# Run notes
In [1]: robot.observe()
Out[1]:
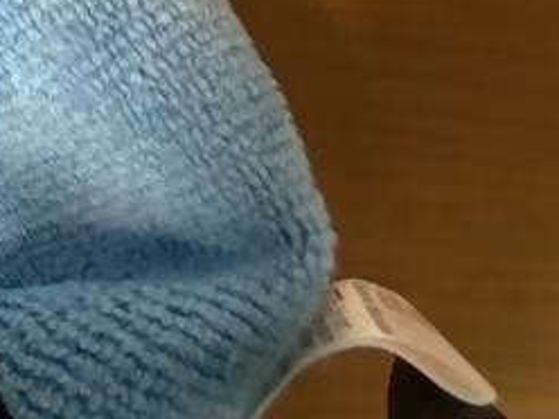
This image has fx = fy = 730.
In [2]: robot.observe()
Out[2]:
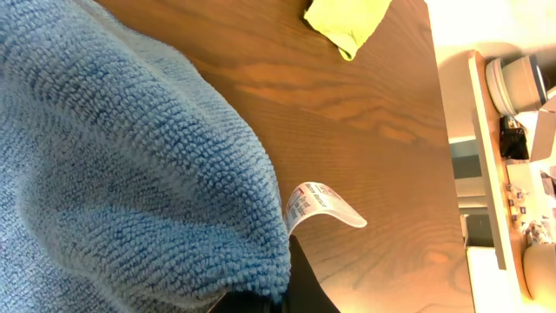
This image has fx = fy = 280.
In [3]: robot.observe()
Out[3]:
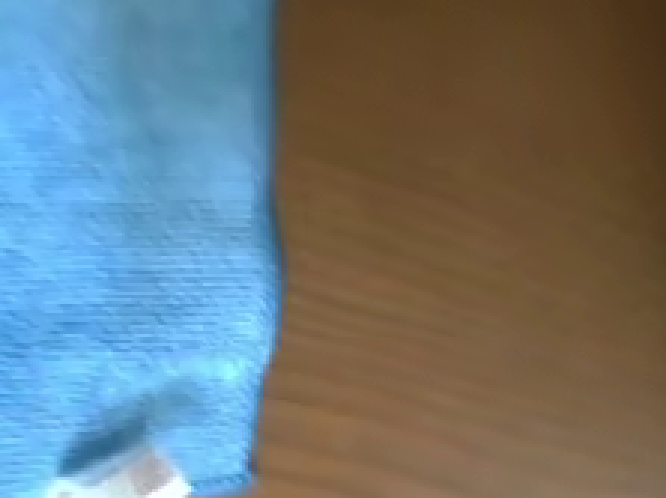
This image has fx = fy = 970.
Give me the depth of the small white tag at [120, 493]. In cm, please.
Its depth is about 21.1 cm.

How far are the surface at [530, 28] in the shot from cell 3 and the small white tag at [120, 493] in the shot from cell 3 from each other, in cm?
~14.9 cm

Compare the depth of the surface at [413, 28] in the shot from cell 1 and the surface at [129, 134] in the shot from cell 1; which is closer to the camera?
The surface at [129, 134] in the shot from cell 1 is closer.

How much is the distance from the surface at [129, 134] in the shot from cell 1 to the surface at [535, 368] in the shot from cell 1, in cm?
Best guess: 8.1 cm.

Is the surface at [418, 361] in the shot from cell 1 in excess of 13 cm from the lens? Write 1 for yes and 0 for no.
0

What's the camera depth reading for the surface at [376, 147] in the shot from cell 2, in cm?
The surface at [376, 147] in the shot from cell 2 sits about 36.7 cm away.

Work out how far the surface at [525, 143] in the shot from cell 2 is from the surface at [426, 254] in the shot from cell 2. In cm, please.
I get 70.1 cm.

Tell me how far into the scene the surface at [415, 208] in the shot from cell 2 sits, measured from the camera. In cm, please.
Estimated at 41.0 cm.

